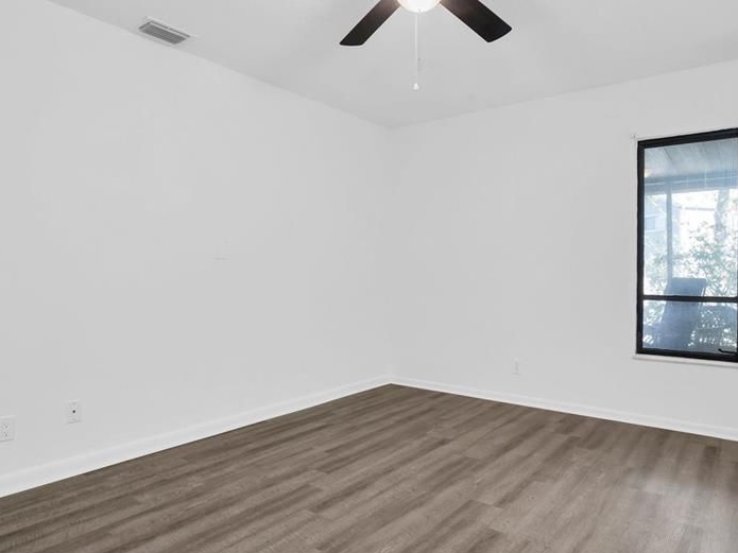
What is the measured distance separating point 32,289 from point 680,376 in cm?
446

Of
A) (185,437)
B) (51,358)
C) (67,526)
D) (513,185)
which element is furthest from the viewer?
(513,185)

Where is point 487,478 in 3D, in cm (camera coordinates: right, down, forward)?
(69, 117, 311)

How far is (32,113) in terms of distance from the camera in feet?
9.93

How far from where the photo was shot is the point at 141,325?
3.56m

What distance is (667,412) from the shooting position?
4.11 meters

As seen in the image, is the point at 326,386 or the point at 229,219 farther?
the point at 326,386

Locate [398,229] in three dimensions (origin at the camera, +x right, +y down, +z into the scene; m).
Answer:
(0.32, -0.51, 5.77)

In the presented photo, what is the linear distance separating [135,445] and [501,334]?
3.19m

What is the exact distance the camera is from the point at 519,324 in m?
4.88

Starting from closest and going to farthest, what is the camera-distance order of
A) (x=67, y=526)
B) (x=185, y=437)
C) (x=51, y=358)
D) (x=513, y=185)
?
(x=67, y=526), (x=51, y=358), (x=185, y=437), (x=513, y=185)

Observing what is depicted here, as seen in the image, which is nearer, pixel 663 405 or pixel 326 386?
pixel 663 405

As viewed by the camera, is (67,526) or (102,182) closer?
(67,526)

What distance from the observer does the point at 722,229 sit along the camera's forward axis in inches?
155

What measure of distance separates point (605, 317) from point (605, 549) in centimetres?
243

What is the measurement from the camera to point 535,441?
3.79 m

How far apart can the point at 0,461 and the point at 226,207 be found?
2.15 metres

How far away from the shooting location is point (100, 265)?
334 centimetres

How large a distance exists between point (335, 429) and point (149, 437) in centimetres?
131

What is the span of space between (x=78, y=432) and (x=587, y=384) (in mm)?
3807

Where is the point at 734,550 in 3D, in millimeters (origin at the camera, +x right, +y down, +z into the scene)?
(1585, 1187, 2310)

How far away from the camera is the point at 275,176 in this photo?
14.8 feet

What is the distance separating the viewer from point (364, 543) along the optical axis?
238cm
